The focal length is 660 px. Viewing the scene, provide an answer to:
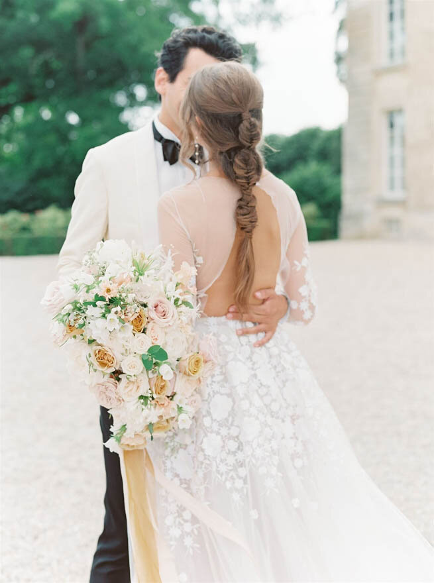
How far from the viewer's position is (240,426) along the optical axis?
6.68ft

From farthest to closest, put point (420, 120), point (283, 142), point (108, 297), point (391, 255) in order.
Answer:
point (283, 142) > point (420, 120) > point (391, 255) > point (108, 297)

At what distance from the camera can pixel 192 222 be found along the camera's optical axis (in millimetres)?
1944

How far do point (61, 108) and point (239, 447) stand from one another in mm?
19615

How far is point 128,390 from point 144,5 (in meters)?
20.2

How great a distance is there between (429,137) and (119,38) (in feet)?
30.9

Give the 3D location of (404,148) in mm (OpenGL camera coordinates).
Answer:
(5080, 3886, -17922)

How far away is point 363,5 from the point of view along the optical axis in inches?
723

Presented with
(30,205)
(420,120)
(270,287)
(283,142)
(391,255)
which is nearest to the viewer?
(270,287)

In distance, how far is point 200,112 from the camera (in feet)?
6.30

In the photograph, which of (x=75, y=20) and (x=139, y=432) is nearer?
(x=139, y=432)

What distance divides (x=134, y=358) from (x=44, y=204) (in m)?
19.8

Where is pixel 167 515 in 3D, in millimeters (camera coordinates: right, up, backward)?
(-148, -667, -1973)

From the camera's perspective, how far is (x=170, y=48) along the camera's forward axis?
2441 mm

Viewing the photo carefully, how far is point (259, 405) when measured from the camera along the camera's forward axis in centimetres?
206

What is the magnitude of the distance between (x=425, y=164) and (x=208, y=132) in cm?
1671

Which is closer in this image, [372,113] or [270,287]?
[270,287]

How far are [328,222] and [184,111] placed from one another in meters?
19.0

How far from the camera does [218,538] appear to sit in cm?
195

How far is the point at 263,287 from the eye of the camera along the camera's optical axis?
2.15 metres

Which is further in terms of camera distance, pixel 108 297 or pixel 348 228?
pixel 348 228

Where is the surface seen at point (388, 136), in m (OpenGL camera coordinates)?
(4.79, 4.32, -18.47)

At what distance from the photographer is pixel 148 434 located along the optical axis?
1.88m
